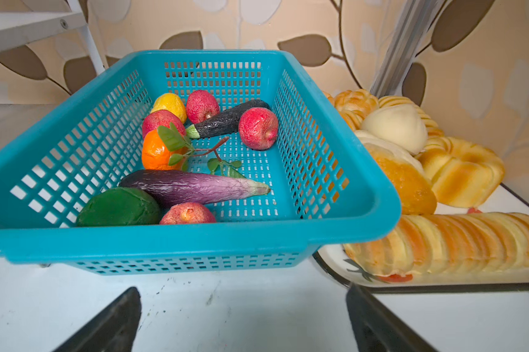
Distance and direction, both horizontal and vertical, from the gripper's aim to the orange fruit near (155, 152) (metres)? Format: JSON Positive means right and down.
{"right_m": -0.099, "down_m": -0.007}
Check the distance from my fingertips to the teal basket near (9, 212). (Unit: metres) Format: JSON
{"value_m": 0.162}
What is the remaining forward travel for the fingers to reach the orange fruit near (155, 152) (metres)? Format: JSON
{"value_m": 0.165}
